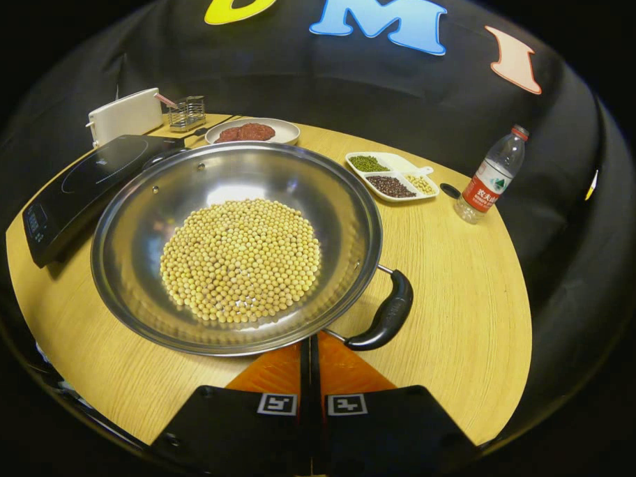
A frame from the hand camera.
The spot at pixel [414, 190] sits 36.2 centimetres from the camera.
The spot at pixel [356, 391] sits 7.6 centimetres from the camera.
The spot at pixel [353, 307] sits 21.3 centimetres from the camera.
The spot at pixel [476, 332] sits 19.8 centimetres from the camera.
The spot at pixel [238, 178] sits 25.2 centimetres from the camera.
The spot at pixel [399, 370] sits 16.8 centimetres from the camera.
